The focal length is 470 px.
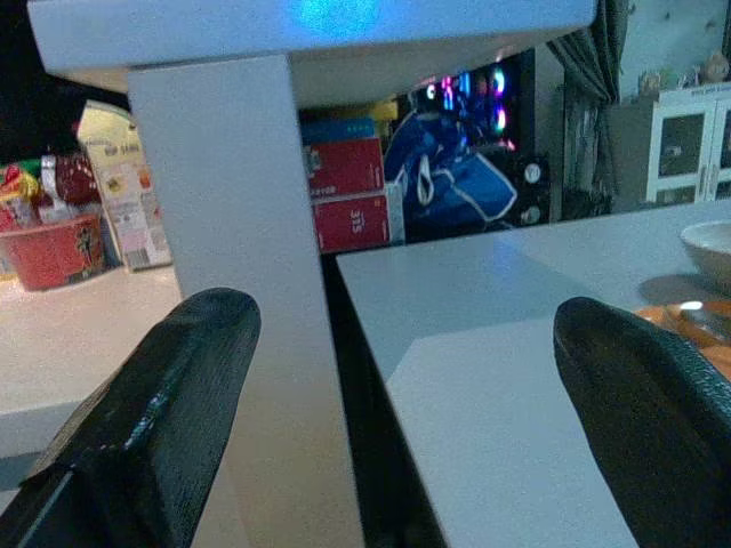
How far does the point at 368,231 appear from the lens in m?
0.843

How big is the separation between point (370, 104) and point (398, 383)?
0.656 metres

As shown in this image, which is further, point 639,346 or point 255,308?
point 255,308

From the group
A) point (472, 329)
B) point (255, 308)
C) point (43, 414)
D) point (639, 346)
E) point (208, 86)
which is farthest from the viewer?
point (472, 329)

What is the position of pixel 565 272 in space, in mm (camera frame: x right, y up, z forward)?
(267, 3, 638)

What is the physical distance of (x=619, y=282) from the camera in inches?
23.06

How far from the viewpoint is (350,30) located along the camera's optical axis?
27.3cm

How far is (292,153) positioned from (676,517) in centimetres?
25.9

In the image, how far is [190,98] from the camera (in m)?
0.264

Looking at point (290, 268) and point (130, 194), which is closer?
point (290, 268)

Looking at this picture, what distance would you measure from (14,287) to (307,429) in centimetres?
50.3

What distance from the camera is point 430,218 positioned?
91.1 centimetres

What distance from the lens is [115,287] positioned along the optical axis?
55.4 cm

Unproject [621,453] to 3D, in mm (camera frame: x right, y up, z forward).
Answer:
(42, -30, 78)

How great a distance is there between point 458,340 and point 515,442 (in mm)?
157

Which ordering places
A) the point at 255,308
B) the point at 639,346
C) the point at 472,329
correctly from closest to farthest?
the point at 639,346
the point at 255,308
the point at 472,329

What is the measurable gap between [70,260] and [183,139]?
40.1 centimetres

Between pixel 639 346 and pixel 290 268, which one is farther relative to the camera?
pixel 290 268

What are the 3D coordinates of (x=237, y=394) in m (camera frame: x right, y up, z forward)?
(-0.027, -0.024, 0.095)

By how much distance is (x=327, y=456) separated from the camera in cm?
36.2

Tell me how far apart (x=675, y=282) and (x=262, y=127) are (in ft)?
1.750

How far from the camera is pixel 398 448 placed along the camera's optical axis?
37.1cm

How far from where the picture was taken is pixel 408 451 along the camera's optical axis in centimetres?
34.3
